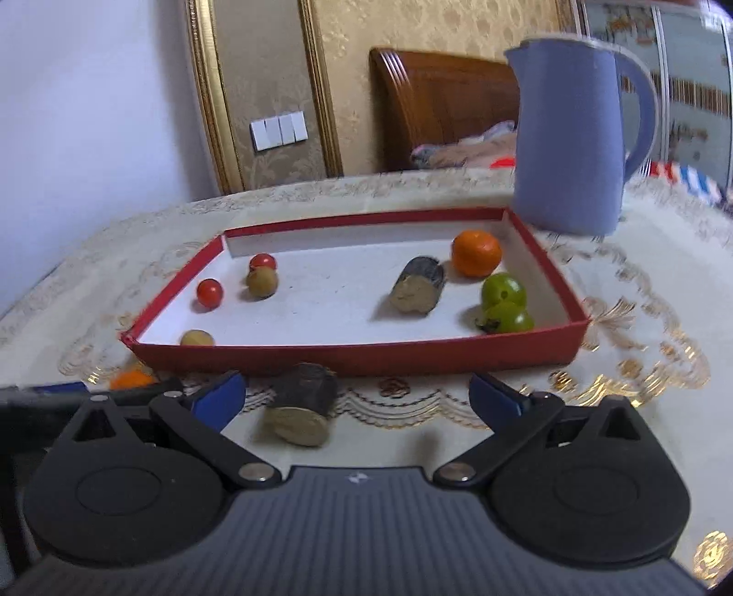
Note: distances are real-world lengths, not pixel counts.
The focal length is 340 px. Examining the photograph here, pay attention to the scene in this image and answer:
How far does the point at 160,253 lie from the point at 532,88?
0.55 meters

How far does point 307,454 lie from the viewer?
0.17 m

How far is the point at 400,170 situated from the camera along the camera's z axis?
3.975 feet

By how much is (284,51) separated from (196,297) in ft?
2.99

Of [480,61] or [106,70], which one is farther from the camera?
[480,61]

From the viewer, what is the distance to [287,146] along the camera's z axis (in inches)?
38.65

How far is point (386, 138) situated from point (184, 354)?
3.973 feet

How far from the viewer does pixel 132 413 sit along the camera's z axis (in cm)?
7.4

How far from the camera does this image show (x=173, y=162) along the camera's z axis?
0.87m

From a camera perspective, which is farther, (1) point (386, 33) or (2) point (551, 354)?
(1) point (386, 33)

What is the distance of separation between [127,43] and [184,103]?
0.971 ft

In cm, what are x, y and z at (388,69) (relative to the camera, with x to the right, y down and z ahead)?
(11.2, -78.9, 103.8)

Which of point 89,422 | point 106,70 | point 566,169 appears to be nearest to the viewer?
point 89,422

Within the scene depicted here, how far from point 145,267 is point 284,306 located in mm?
274

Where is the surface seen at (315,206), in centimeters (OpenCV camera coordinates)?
(-6.3, -12.9, 51.4)

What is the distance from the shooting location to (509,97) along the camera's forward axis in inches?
57.02

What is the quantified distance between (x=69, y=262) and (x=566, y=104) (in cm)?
89.7

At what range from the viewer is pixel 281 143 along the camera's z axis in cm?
96.0

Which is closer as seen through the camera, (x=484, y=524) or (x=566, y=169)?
(x=484, y=524)

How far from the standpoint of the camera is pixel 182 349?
0.20m

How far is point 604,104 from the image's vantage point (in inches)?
10.25

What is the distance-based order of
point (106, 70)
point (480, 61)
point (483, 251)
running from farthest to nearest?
point (480, 61)
point (106, 70)
point (483, 251)

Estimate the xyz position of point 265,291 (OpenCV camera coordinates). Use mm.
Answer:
(-81, 1, 297)
